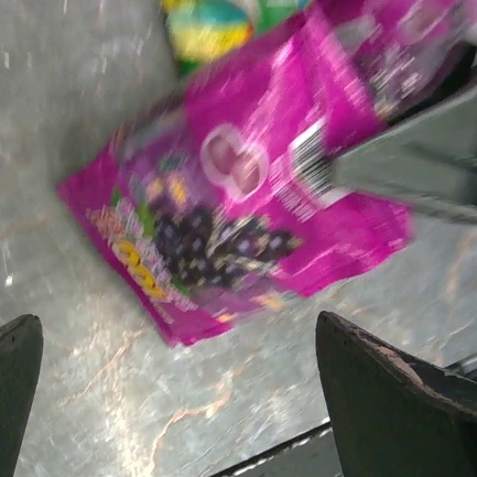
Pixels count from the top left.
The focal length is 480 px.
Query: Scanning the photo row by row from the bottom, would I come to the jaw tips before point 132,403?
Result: No
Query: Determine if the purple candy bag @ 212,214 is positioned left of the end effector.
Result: No
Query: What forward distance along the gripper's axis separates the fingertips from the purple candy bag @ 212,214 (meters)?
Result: ~0.086 meters
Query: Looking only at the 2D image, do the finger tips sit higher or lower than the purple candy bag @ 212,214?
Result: Lower
